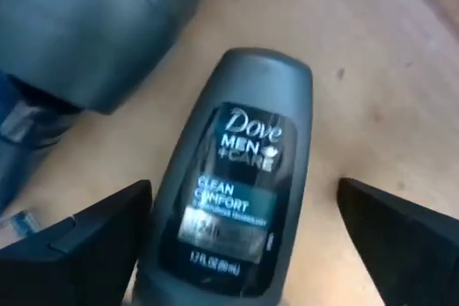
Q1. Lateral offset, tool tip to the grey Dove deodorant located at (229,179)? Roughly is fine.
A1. left 1 cm

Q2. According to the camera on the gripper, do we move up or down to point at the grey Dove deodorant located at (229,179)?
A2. up

